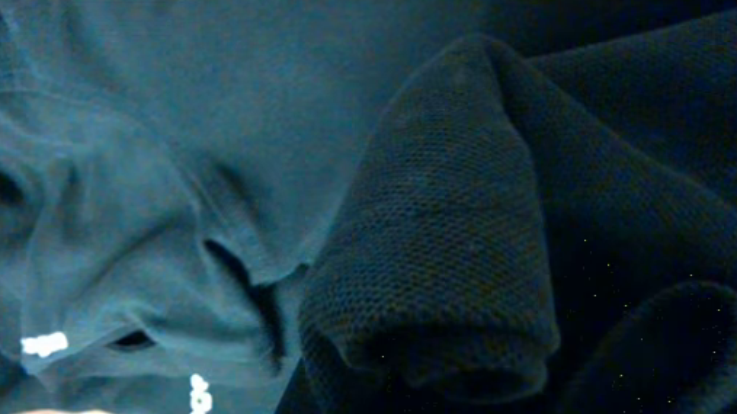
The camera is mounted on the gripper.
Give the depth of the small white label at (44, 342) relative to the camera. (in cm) 20.3 cm
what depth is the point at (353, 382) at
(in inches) 2.8 in
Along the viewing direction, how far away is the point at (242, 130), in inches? 5.7 in
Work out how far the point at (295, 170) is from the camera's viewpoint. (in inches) 5.5 in
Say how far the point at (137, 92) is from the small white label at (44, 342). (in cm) 12.8 cm
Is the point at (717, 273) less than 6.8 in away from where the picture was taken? yes
